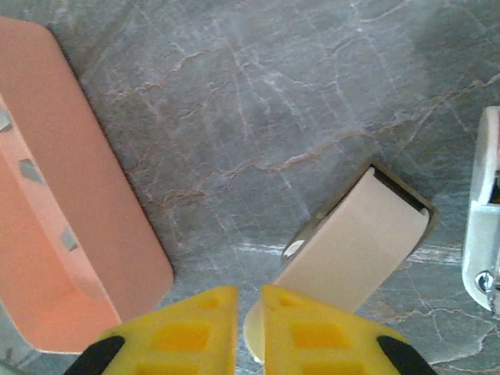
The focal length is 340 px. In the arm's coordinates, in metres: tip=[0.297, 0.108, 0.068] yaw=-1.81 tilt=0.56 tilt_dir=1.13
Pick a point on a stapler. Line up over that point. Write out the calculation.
Stapler: pixel (358, 237)
Where the gripper would land: (314, 227)
Error right in the picture: about 0.023 m
Error up in the picture: about 0.017 m (measured parallel to the ground, though from here the point appears below the landing spot)
Picture right, in the arm's axes = (cos(yaw), sin(yaw)) = (cos(-1.81), sin(-1.81)) = (-0.237, -0.972)
Picture up, in the arm's axes = (-sin(yaw), cos(yaw)) = (0.972, -0.237)
Move = error right * picture right + error up * picture up = 0.023 * (-0.237, -0.972) + 0.017 * (0.972, -0.237) = (0.011, -0.026) m
New position = tip + move = (0.297, 0.108) + (0.011, -0.026) = (0.308, 0.082) m
Distance to move = sqrt(0.011^2 + (-0.026)^2) = 0.028 m
Lined up before moving (within 0.02 m)? 0.028 >= 0.02, so no
